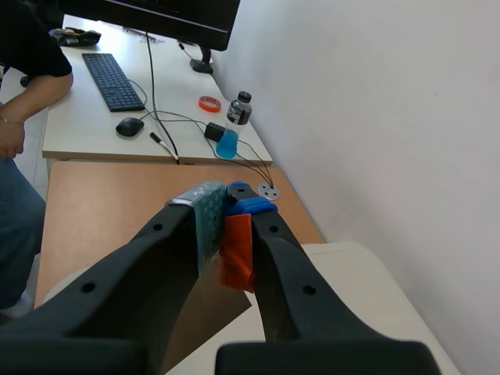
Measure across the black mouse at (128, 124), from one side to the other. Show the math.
Actual size: about 6.1 cm
Edge pixels: (123, 119), (137, 134)
Apparent size = sqrt((137 - 123)^2 + (134 - 119)^2) = 21 px
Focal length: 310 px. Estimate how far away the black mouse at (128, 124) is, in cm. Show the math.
Distance = focal length * actual size / apparent size = 310 * 6.1 / 21 = 90.0 cm
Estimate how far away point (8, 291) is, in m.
0.962
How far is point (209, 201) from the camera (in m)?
0.114
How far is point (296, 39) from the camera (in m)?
0.992
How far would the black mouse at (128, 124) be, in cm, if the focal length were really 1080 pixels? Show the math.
Distance = focal length * actual size / apparent size = 1080 * 6.1 / 21 = 313.7 cm
